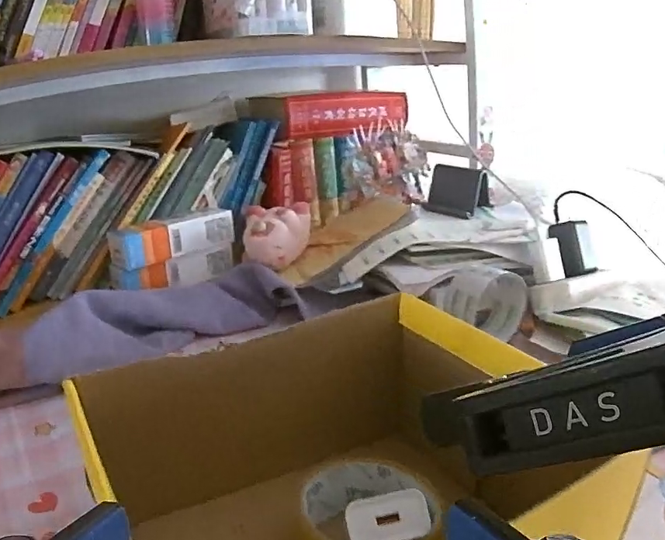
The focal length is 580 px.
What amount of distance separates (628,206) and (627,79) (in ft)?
1.78

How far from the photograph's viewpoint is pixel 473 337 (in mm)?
353

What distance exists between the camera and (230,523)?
1.150 feet

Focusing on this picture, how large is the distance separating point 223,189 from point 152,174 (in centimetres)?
10.2

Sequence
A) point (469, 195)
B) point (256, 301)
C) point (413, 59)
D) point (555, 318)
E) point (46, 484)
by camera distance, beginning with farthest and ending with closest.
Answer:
point (413, 59) > point (469, 195) > point (256, 301) > point (555, 318) > point (46, 484)

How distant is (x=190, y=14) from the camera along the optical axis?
0.69 meters

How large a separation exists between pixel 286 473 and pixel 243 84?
0.67m

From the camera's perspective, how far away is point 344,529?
0.29 meters

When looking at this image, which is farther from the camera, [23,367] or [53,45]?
[53,45]

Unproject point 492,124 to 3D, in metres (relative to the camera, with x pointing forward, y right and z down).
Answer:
(0.851, 0.244, -0.228)

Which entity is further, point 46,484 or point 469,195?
point 469,195

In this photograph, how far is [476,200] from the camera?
2.512ft

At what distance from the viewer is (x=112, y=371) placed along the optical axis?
317 mm

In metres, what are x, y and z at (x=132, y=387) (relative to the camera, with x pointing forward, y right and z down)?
(0.324, -0.119, 0.068)

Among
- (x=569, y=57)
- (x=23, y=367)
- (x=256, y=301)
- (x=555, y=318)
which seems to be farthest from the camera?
(x=569, y=57)

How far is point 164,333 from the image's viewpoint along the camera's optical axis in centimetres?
60.9

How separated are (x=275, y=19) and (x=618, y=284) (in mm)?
496

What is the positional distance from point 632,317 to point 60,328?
0.57 metres

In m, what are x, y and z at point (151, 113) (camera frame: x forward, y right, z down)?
(0.824, -0.265, -0.243)

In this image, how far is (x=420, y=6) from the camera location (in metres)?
0.81

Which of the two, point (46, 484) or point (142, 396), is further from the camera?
point (46, 484)

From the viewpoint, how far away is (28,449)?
16.87 inches

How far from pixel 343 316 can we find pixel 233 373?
0.275ft
